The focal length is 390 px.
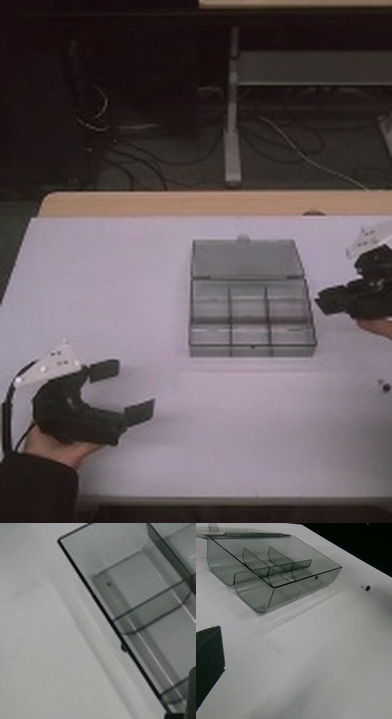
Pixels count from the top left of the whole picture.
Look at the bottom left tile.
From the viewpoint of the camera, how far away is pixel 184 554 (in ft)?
0.953

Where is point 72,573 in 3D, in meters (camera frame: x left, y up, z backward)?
(0.017, 0.035, -0.312)

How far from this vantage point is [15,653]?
0.951ft

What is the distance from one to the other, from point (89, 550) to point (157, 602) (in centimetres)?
6.2

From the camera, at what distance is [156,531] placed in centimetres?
27.9

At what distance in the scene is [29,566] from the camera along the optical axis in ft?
1.076

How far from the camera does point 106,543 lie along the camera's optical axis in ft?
0.937

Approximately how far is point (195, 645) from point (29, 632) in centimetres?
11.9

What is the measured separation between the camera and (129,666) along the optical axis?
25.8 centimetres

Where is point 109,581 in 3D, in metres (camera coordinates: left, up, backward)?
(-0.010, 0.029, -0.297)

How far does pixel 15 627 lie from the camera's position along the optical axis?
11.88 inches

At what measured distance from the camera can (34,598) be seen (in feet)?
1.017

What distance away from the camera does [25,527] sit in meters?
0.351

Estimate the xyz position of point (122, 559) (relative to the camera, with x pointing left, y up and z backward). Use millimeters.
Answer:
(-20, 46, -304)
